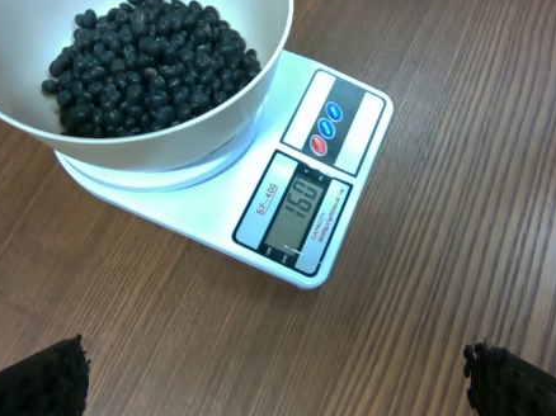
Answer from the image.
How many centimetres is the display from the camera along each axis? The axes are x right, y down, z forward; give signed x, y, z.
(1.1, -1.7, 26.3)
